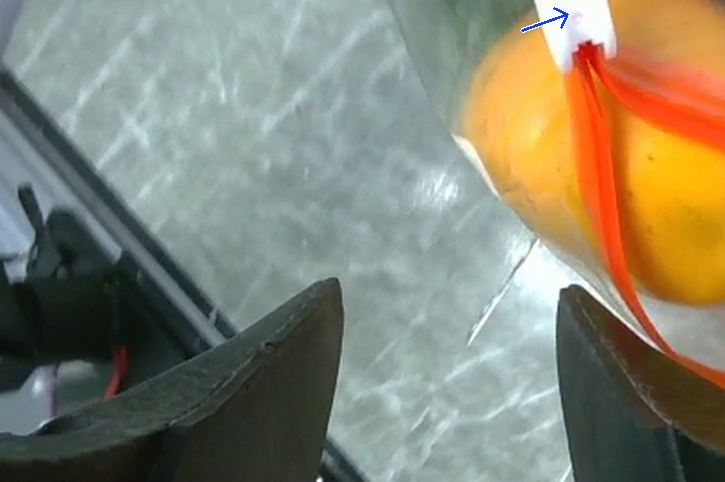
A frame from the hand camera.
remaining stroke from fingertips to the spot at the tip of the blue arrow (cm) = 1.4
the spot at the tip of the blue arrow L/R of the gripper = right
